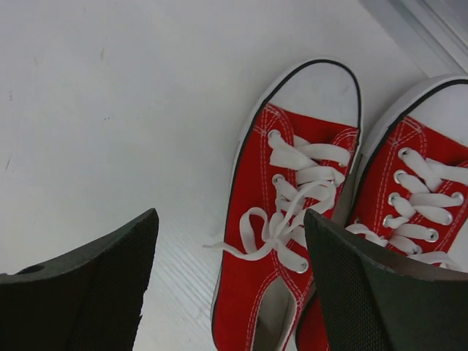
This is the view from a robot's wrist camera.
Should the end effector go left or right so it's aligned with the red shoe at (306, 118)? right
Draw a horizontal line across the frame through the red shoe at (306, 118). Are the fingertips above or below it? below
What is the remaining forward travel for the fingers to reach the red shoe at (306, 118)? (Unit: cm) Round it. 9
